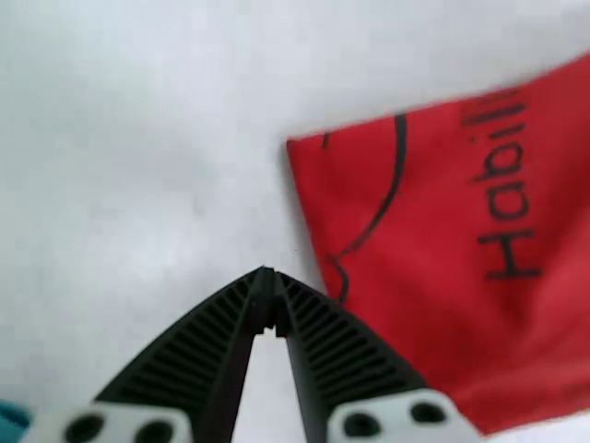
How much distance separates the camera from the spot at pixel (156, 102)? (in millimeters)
Depth: 150 millimetres.
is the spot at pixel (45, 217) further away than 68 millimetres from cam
Yes
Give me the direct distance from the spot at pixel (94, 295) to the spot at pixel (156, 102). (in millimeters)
roughly 87 millimetres
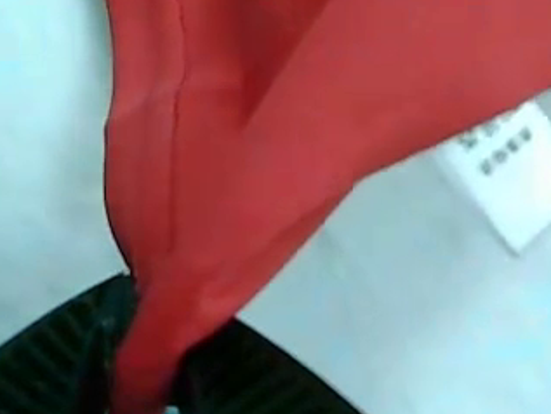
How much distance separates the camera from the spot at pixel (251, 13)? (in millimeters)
Depth: 149 millimetres.
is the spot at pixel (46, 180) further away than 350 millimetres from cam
No
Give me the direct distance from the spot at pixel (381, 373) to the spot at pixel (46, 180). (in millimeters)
roughly 89 millimetres
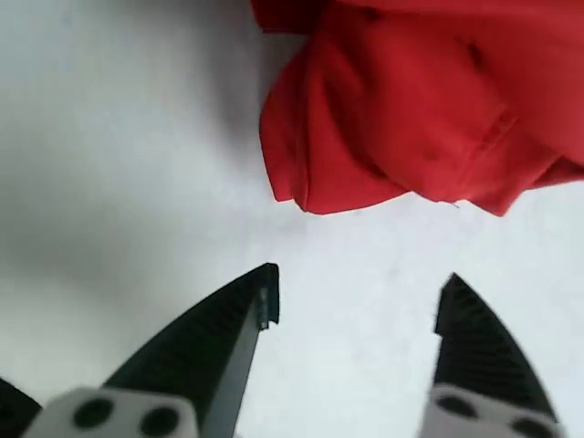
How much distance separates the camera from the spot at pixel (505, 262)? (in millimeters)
Depth: 169 millimetres.
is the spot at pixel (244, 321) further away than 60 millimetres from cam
Yes
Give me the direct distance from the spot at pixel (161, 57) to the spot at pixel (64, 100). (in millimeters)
roughly 39 millimetres
